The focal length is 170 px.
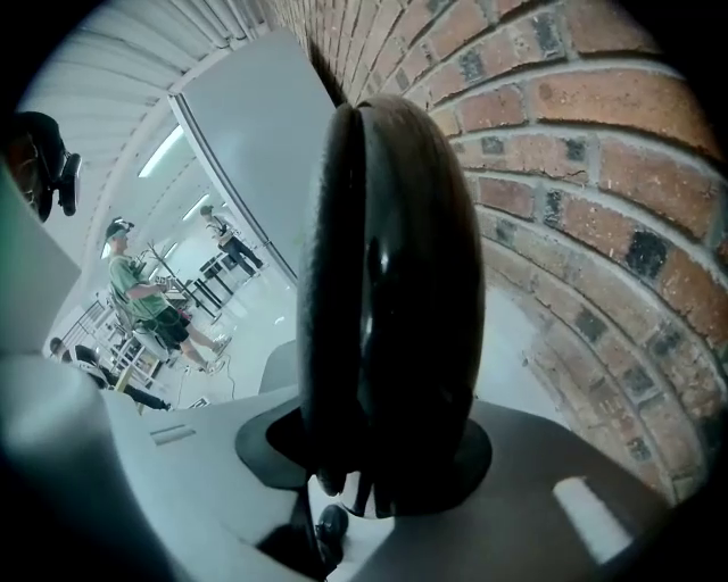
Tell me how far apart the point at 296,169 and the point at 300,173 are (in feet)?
0.067

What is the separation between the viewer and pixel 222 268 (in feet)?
9.305

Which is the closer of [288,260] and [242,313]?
[288,260]

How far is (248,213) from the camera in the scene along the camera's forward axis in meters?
0.557

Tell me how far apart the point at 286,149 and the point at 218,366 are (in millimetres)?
1925

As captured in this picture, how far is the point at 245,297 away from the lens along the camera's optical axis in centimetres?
240.9

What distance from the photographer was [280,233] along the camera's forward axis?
0.630m

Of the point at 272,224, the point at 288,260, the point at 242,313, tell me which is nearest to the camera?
the point at 272,224

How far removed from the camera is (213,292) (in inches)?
102.77

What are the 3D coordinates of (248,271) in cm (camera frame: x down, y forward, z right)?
(-47.6, 291.4, -219.0)

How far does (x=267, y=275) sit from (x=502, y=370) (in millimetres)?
3024

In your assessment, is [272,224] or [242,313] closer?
[272,224]

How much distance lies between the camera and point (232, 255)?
104.59 inches

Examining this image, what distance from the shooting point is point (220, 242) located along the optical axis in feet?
8.205

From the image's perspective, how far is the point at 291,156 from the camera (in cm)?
47.7

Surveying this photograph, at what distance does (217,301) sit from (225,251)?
0.938 metres

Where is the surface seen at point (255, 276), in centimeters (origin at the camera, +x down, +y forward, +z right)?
(-36.5, 294.1, -204.6)
